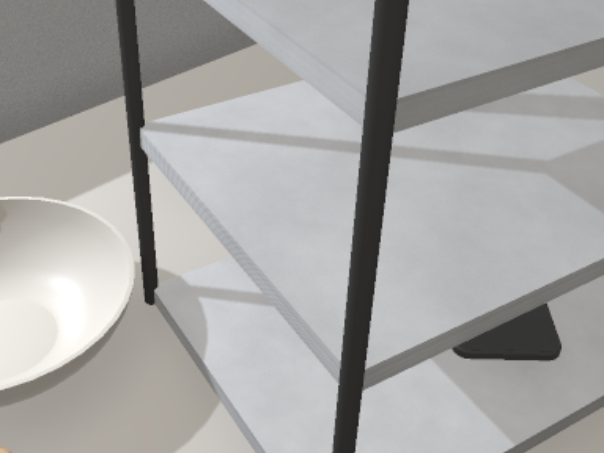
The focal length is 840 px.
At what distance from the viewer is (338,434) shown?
370 mm

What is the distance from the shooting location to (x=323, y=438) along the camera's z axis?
48.7 cm

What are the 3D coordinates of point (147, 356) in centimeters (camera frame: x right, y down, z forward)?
(-10.1, 8.5, 54.9)

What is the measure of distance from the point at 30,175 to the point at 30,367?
223 millimetres

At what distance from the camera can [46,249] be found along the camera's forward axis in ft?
1.951

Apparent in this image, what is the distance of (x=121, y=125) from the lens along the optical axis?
30.34 inches

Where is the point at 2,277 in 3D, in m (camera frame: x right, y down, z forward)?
(-0.211, 0.036, 0.589)

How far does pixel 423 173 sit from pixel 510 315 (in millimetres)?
106

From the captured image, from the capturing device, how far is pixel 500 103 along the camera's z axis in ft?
1.767

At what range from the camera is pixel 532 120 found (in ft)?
1.715

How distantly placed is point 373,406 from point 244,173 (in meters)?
0.162

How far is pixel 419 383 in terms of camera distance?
52.2cm

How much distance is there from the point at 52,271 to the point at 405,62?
0.375 metres

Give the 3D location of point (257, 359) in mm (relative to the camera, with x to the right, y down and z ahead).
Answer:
(-28, 84, 532)

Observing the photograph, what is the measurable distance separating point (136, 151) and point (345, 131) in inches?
5.04

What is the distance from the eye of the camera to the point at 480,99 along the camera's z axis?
0.298 m

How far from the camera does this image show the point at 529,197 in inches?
18.01
